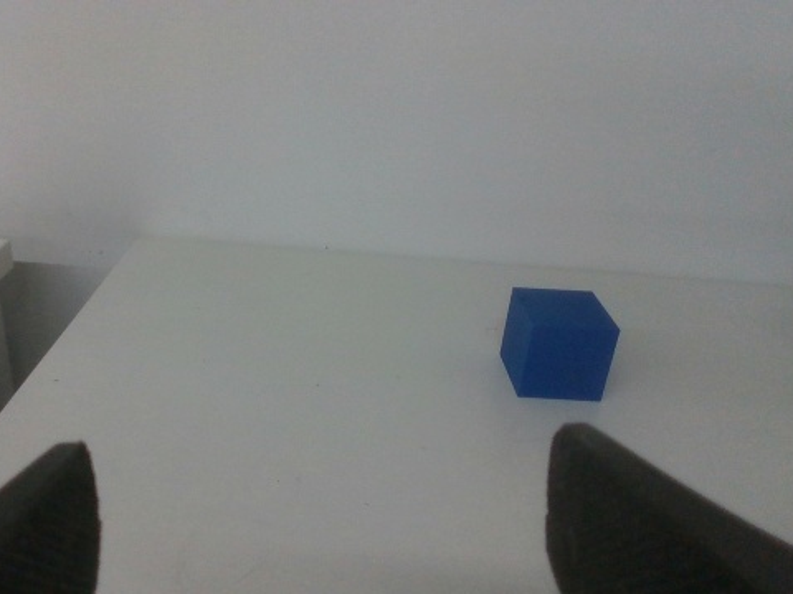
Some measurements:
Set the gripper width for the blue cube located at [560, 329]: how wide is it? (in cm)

Close to 6.8 centimetres.

